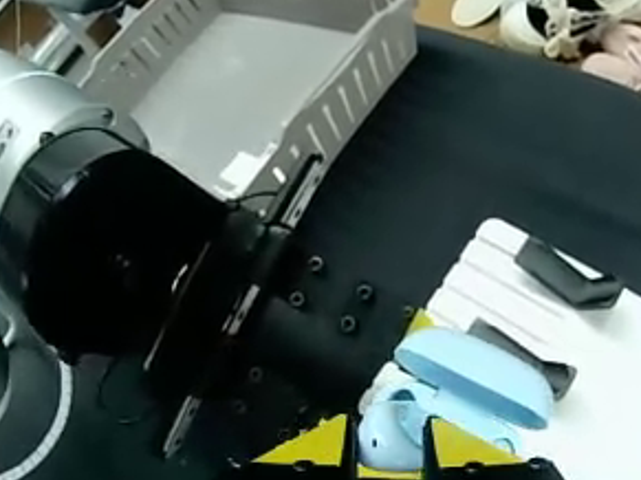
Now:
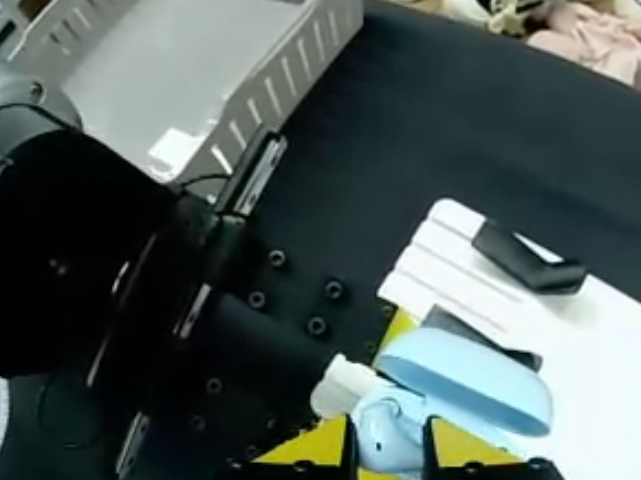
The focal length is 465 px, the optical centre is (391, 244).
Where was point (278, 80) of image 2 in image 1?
[336, 107]
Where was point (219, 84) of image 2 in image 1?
[279, 111]
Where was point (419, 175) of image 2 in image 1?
[468, 195]
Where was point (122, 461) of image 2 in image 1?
[170, 441]
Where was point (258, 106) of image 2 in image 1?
[318, 131]
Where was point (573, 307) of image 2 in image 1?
[612, 322]
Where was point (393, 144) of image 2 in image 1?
[444, 166]
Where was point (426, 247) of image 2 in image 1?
[473, 264]
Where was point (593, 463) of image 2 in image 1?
[625, 476]
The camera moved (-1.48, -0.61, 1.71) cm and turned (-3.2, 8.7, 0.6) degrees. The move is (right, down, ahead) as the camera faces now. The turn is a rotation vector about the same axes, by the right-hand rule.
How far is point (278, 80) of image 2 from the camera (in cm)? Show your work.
Same point in image 1: (336, 107)
Lens distortion: too large to triangulate
Depth ≈ 31.3 cm
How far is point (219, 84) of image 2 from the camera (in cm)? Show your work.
Same point in image 1: (279, 111)
Lens distortion: too large to triangulate
Depth ≈ 37.9 cm
